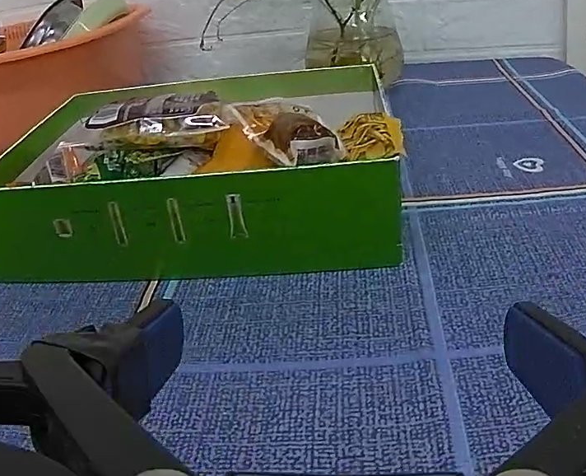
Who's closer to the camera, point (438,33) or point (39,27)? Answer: point (39,27)
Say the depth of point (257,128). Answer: around 36.5 centimeters
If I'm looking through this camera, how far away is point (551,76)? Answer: around 65.2 centimeters
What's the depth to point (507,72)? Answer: around 68.1 centimeters
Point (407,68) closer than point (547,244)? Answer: no
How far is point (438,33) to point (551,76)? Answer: around 16.2 centimeters
